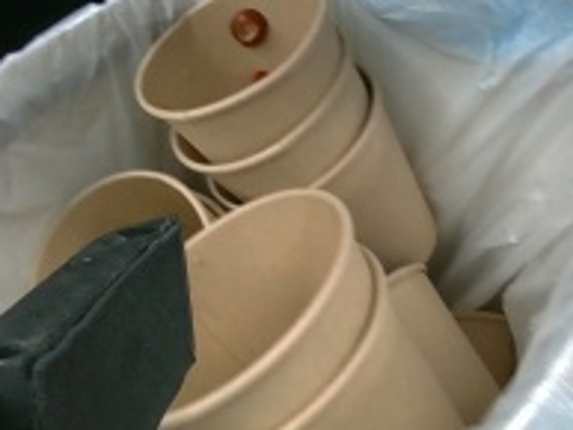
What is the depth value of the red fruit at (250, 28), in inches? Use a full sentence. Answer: From where the picture was taken, the red fruit at (250, 28) is about 9.8 in away.
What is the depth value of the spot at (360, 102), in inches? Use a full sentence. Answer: From where the picture was taken, the spot at (360, 102) is about 8.7 in away.
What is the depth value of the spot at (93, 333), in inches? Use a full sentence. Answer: From where the picture was taken, the spot at (93, 333) is about 2.9 in away.
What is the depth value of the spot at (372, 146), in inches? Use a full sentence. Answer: From where the picture was taken, the spot at (372, 146) is about 8.9 in away.
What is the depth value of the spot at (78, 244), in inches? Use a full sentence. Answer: From where the picture was taken, the spot at (78, 244) is about 9.6 in away.
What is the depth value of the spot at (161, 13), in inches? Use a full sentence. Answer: From where the picture was taken, the spot at (161, 13) is about 9.5 in away.
